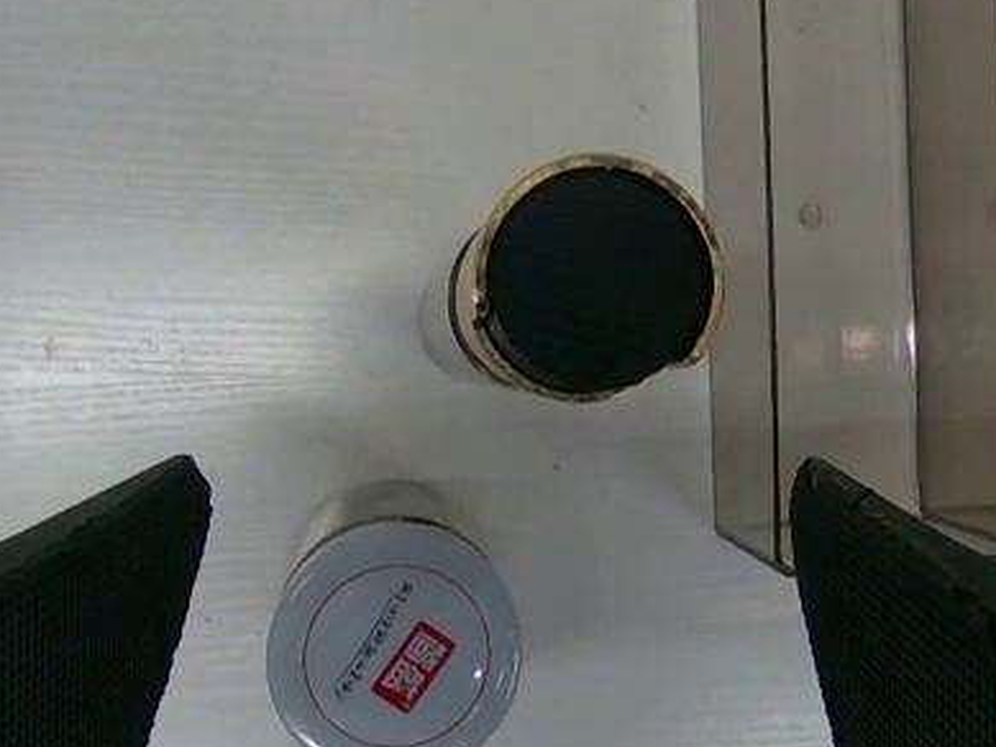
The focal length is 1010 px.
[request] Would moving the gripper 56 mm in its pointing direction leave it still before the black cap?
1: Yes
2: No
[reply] 2: No
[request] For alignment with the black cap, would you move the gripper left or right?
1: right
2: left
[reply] 1: right
